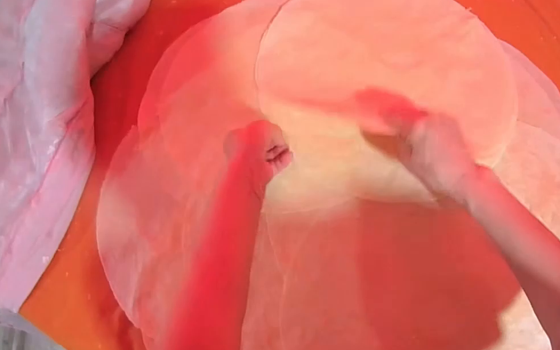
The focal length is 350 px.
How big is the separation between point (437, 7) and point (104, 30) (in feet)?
1.783

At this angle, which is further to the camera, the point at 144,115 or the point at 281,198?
the point at 144,115

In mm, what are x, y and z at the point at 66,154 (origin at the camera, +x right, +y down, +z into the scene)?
(-311, -42, 448)

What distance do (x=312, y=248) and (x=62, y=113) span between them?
40.1cm

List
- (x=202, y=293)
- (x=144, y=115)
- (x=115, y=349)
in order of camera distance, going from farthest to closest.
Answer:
(x=144, y=115), (x=115, y=349), (x=202, y=293)

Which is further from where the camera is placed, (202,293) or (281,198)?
(281,198)

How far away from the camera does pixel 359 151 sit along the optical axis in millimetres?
431

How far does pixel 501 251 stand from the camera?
277 mm

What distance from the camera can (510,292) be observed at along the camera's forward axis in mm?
346

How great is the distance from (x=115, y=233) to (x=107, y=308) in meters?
0.104

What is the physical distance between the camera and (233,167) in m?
0.326

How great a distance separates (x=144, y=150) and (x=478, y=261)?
0.469 metres

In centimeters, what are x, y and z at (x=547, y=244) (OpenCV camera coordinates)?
(24.3, 5.3, 24.7)

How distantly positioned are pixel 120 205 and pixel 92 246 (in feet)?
0.239

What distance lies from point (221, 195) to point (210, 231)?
3.4 cm

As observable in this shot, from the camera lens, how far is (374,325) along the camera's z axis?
36.3 cm

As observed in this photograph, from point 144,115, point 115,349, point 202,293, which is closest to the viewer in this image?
point 202,293

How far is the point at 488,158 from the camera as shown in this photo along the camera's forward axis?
403 millimetres

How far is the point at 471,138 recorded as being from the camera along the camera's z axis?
1.369 feet

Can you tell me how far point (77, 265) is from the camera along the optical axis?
437mm

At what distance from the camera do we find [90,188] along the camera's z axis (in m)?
0.478

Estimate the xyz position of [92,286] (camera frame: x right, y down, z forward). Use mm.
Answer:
(-266, 145, 423)
